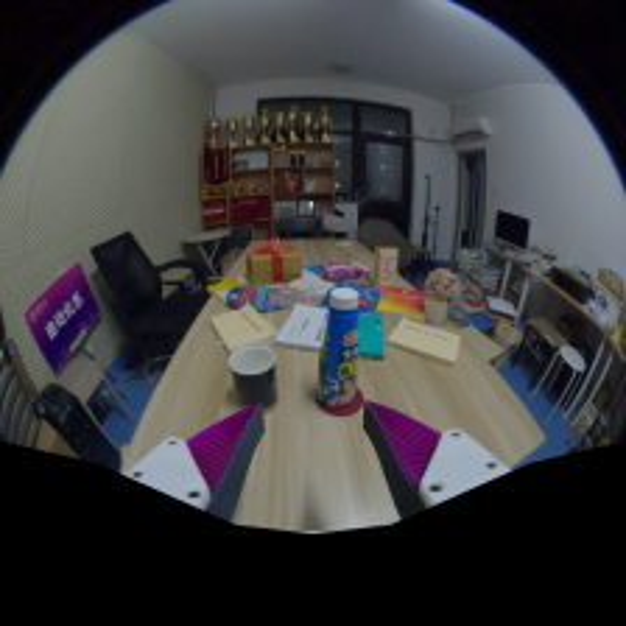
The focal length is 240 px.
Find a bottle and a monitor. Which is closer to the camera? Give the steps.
Bottle: at (342, 347), depth ≈ 36.5 cm
Monitor: at (512, 238), depth ≈ 194.5 cm
Compare the depths: 36.5 < 194.5
Closer to the camera: bottle
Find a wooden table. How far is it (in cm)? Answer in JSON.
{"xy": [303, 462], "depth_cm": 32.1}
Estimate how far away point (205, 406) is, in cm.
41.1
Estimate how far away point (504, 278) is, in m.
1.932
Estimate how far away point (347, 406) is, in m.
0.426
